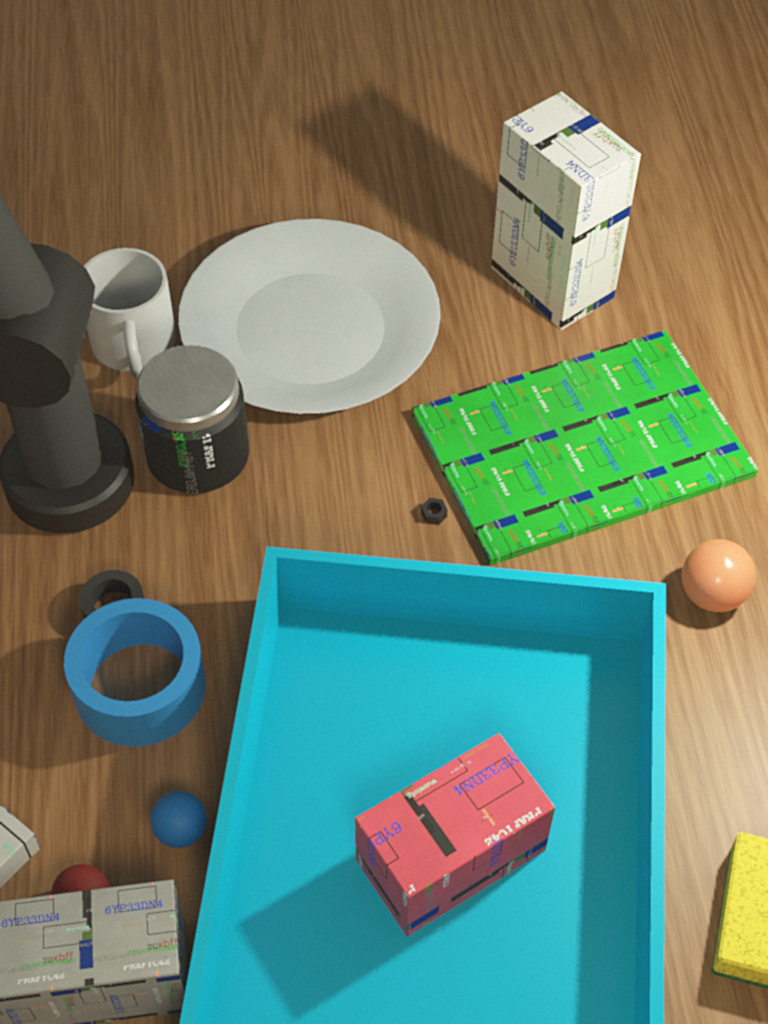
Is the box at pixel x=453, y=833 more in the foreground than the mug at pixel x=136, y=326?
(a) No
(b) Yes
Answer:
(b) Yes
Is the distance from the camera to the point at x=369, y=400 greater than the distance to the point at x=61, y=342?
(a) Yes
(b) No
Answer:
(a) Yes
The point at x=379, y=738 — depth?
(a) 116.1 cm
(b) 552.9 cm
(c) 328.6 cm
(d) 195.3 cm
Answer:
(a) 116.1 cm
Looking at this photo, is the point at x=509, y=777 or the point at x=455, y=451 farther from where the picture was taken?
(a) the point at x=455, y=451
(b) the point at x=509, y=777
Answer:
(a) the point at x=455, y=451
